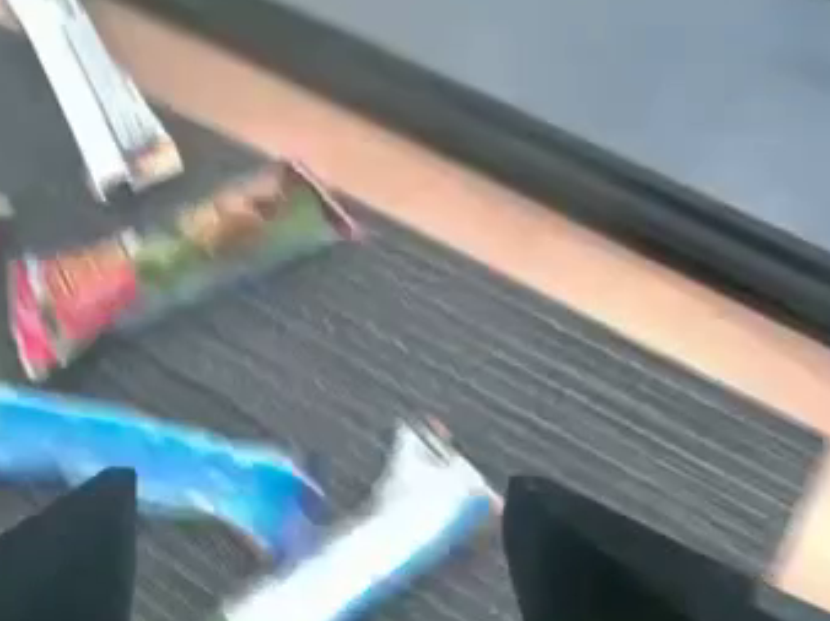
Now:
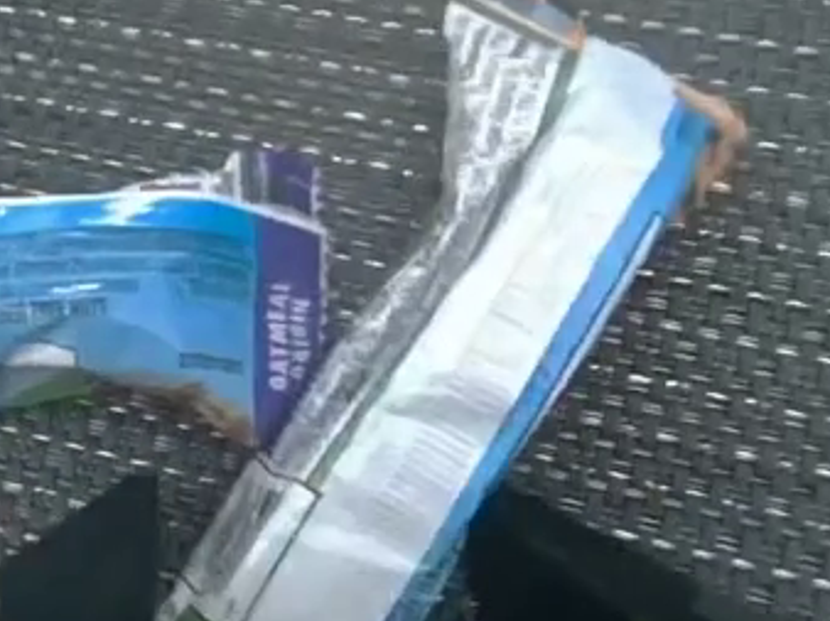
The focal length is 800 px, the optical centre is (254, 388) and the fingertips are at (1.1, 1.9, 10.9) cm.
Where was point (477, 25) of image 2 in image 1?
[413, 440]
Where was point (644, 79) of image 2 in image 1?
[463, 485]
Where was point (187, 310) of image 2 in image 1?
[259, 507]
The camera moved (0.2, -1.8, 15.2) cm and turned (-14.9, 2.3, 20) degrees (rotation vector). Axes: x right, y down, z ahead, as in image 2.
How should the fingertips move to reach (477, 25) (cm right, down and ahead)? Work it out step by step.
Match in image 1: (413, 440)
Lens distortion: small
Without the rotation = (413, 440) rotated by (14.9, -2.3, -20) degrees = (356, 181)
Parallax in y = 181 − 25 = 156 px
Pixels from centre = 181 − 388 = -207 px
Depth = (focal length × move down − pixels from centre × move ahead) / parallax = (800 × (-1.8) − (-207) × 15.2) / 156 = (-1440 − (-3146.4)) / 156 = 1706.4 / 156 = 10.9 cm
Right of the camera = (x − centre x) × depth / focal length = (477 − 254) × 10.9 / 800 = 3.0 cm
Down from the camera = (y − centre y) × depth / focal length = (25 − 388) × 10.9 / 800 = -4.9 cm
From the fingertips = (right, down, depth) − fingertips = (3.0, -4.9, 10.9) − (1.1, 1.9, 10.9) = (1.9, -6.8, 0.0) cm
Between the fingers? no
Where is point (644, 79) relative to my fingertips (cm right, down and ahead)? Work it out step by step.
Match in image 1: (463, 485)
Lens distortion: small
Without the rotation = (463, 485) rotated by (14.9, -2.3, -20) degrees = (416, 208)
Parallax in x = 416 − 644 = -228 px
Pixels from centre = 416 − 254 = 162 px
Depth = (focal length × move right − pixels from centre × move ahead) / parallax = (800 × 0.2 − 162 × 15.2) / (-228) = (160 − 2462.4) / (-228) = -2302.4 / (-228) = 10.1 cm
Right of the camera = (x − centre x) × depth / focal length = (644 − 254) × 10.1 / 800 = 4.9 cm
Down from the camera = (y − centre y) × depth / focal length = (79 − 388) × 10.1 / 800 = -3.9 cm
From the fingertips = (right, down, depth) − fingertips = (4.9, -3.9, 10.1) − (1.1, 1.9, 10.9) = (3.8, -5.8, -0.8) cm
Between the fingers? no
